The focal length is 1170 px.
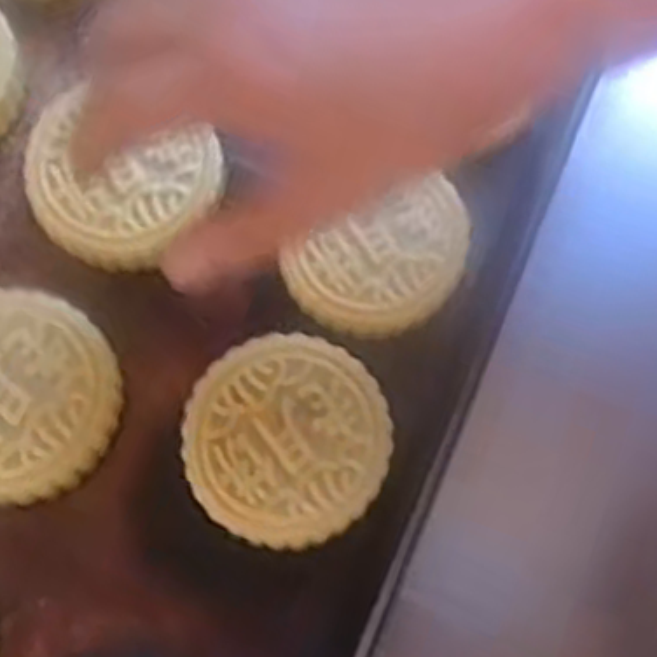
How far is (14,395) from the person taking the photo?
0.417 metres

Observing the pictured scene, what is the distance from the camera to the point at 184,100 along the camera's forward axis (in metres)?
0.323

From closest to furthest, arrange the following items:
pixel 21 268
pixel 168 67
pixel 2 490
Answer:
pixel 168 67, pixel 2 490, pixel 21 268

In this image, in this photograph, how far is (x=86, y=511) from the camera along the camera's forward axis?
43.3 cm

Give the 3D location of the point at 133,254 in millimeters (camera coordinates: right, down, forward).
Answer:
(-71, -28, 438)

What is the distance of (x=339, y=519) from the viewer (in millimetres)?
413

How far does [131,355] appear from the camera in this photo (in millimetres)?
448

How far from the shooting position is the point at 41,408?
417mm

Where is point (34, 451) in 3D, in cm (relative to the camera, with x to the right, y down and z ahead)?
(-9.8, 4.0, 41.4)

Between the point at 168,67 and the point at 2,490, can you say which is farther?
the point at 2,490

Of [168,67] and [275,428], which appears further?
[275,428]

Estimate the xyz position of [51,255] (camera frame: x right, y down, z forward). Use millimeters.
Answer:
(-104, -28, 456)

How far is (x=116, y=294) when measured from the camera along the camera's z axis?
1.482 ft

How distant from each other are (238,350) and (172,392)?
34 mm

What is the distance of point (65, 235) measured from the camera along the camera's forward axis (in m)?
0.441

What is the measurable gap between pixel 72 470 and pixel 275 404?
71 millimetres

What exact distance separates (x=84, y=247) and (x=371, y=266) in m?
0.106

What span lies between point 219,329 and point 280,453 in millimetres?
57

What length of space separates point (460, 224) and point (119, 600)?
0.177m

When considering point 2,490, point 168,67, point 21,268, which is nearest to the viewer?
point 168,67

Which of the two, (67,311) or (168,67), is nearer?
(168,67)

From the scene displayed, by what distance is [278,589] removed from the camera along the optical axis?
16.76 inches

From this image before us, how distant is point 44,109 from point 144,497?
14.9cm
